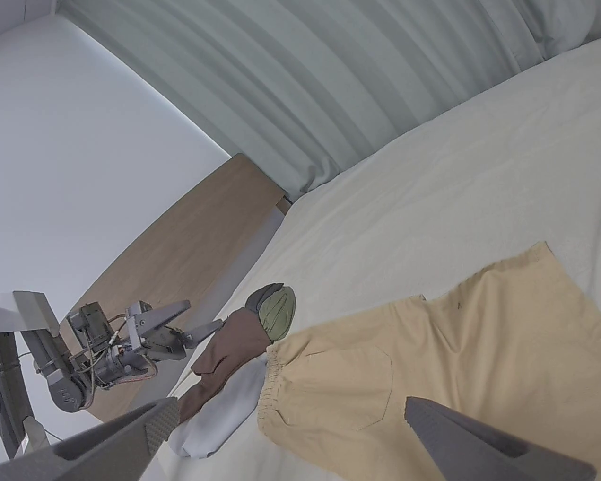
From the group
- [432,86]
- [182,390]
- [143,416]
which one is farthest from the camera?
[432,86]

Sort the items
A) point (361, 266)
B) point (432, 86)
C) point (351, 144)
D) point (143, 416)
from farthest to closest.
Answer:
1. point (351, 144)
2. point (432, 86)
3. point (361, 266)
4. point (143, 416)

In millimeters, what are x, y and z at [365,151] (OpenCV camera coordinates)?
(336, -463, 1239)

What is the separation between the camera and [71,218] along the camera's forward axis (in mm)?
826

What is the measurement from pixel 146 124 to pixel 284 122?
0.796 metres

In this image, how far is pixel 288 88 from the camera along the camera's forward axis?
1156 mm

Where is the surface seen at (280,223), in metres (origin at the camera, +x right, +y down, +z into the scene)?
(-0.120, -0.102, 1.500)

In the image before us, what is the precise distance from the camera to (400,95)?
0.981 metres

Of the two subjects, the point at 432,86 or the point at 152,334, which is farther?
the point at 432,86

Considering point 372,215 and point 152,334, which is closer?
point 152,334

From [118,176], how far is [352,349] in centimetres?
129.4

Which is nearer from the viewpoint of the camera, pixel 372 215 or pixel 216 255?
pixel 372 215

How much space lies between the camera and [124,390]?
2.202ft

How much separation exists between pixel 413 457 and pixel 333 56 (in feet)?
4.329

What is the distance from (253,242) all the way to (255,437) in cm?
104.5

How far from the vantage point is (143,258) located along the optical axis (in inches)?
36.53

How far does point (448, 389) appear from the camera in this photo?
19.7 centimetres

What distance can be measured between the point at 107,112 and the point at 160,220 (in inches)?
30.66

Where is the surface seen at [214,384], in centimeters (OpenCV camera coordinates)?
(-20.4, 33.5, 49.4)

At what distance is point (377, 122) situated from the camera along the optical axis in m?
1.119

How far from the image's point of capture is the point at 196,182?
129.4cm

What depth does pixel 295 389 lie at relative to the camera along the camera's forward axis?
12.48 inches

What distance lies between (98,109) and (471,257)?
1741 millimetres
